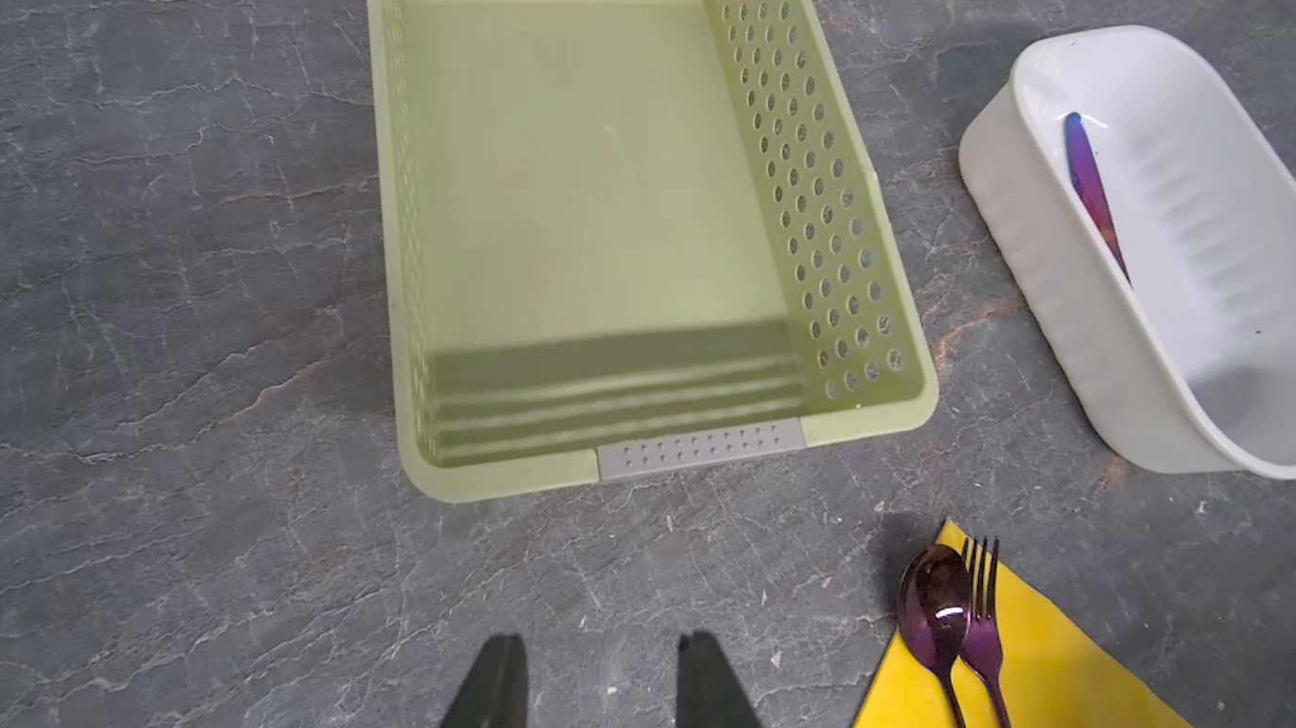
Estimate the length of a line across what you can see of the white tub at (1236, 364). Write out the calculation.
Actual span ~ 16.6 cm
Edge pixels: (1053, 348), (1295, 183)
Span in the image = sqrt((1295 - 1053)**2 + (348 - 183)**2) = 293 px
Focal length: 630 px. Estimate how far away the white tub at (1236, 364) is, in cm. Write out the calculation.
Distance from the camera = focal length * actual span / span in the image = 630 * 16.6 / 293 = 35.7 cm
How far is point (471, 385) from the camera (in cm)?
30.1
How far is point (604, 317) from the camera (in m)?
0.33
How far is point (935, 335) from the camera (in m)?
0.36
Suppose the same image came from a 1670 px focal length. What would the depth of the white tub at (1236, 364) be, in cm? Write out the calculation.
Distance from the camera = focal length * actual span / span in the image = 1670 * 16.6 / 293 = 94.6 cm
